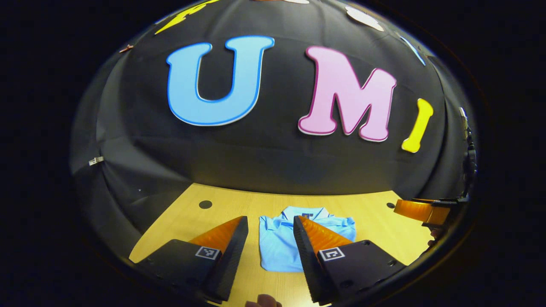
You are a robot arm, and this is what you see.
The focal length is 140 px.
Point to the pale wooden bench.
(222, 209)
